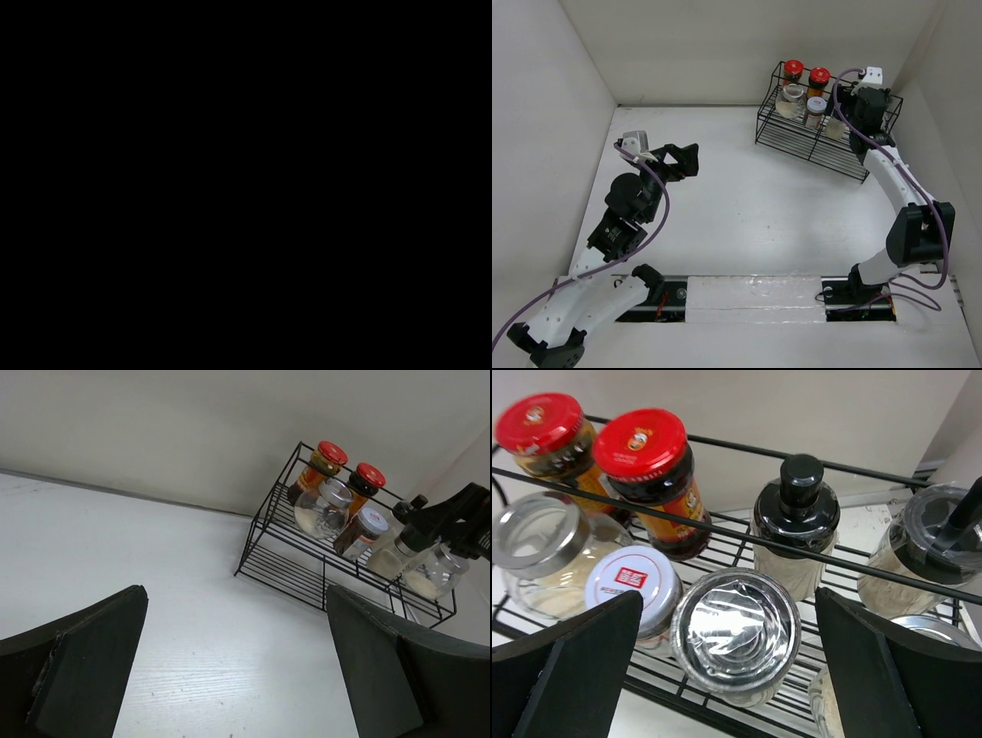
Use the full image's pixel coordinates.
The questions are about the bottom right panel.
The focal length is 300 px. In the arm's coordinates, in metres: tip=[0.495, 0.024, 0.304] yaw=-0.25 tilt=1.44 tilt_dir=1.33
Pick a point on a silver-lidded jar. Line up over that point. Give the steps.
Silver-lidded jar: at (735, 635)
Going straight down, the gripper lands at: (732, 611)
Offset right in the image ≈ 0.002 m
Offset up in the image ≈ -0.014 m
Image right, in the arm's axes = (cos(yaw), sin(yaw)) = (cos(-0.25), sin(-0.25)) = (0.969, -0.247)
Image up, in the arm's axes = (-sin(yaw), cos(yaw)) = (0.247, 0.969)
Move = offset right × image right + offset up × image up = 0.002 × (0.969, -0.247) + (-0.014) × (0.247, 0.969) = (-0.002, -0.014) m
Goal = tip + move = (0.495, 0.024) + (-0.002, -0.014) = (0.493, 0.010) m
Length of the move = √((-0.002)² + (-0.014)²) = 0.014 m
Lined up before the move (within 0.02 m)? 0.014 < 0.02, so yes
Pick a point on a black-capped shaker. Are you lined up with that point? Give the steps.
Black-capped shaker: at (796, 519)
Going straight down, the gripper lands at: (732, 611)
Offset right in the image ≈ 0.042 m
Offset up in the image ≈ 0.058 m
Image right, in the arm's axes = (cos(yaw), sin(yaw)) = (cos(-0.25), sin(-0.25)) = (0.969, -0.247)
Image up, in the arm's axes = (-sin(yaw), cos(yaw)) = (0.247, 0.969)
Move = offset right × image right + offset up × image up = 0.042 × (0.969, -0.247) + 0.058 × (0.247, 0.969) = (0.055, 0.046) m
Goal = tip + move = (0.495, 0.024) + (0.055, 0.046) = (0.550, 0.070) m
Length of the move = √(0.055² + 0.046²) = 0.072 m
Lined up (within 0.02 m)? 0.072 ≥ 0.02, so no
